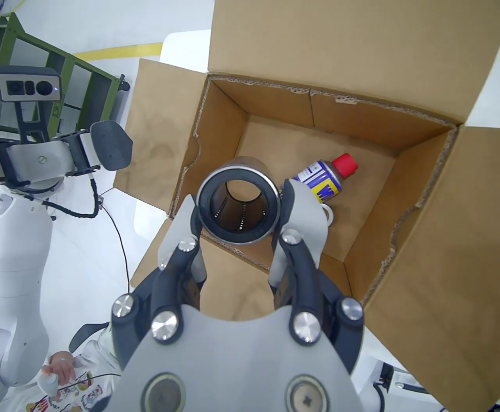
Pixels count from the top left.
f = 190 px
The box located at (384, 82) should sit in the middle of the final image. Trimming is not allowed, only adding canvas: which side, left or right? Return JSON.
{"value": "right"}

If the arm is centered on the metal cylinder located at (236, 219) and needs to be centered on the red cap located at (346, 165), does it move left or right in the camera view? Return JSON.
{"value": "right"}

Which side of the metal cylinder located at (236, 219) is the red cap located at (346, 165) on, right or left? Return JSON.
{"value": "right"}

